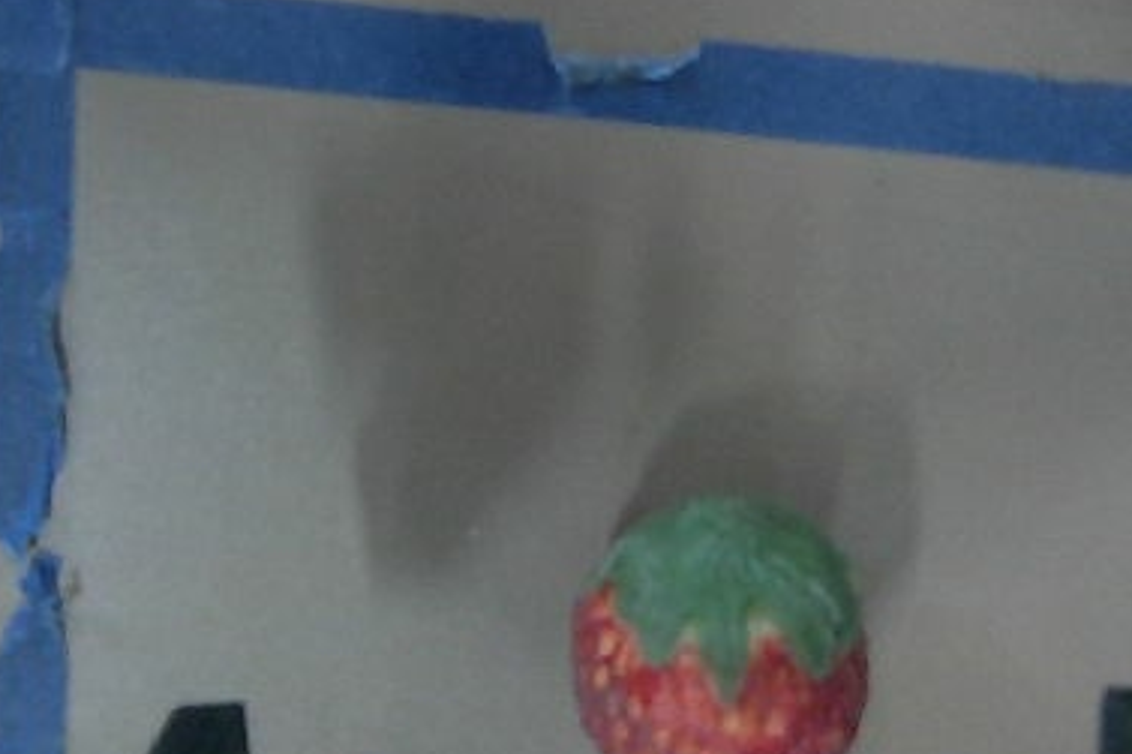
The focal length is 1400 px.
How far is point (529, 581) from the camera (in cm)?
16.5
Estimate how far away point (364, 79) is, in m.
0.15
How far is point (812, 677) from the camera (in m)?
0.15
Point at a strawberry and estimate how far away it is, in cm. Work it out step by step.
Pixel: (719, 650)
Edges: (575, 656), (866, 656)
Apparent size = 866 − 575 = 291 px
Physical size ≈ 3.2 cm
Depth = focal length × physical size / apparent size = 1400 × 3.2 / 291 = 15.4 cm
